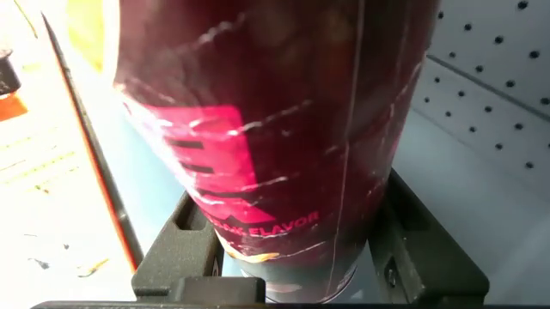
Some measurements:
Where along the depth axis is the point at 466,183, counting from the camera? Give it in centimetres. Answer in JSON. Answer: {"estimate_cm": 25.4}
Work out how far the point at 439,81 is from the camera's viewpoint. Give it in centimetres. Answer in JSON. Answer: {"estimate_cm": 26.8}
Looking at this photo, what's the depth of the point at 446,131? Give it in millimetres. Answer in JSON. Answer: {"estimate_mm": 281}
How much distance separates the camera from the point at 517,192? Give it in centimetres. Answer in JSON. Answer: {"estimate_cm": 24.3}
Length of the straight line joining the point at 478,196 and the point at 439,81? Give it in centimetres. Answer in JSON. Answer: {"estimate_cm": 11.2}
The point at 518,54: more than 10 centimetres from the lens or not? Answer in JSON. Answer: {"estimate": true}
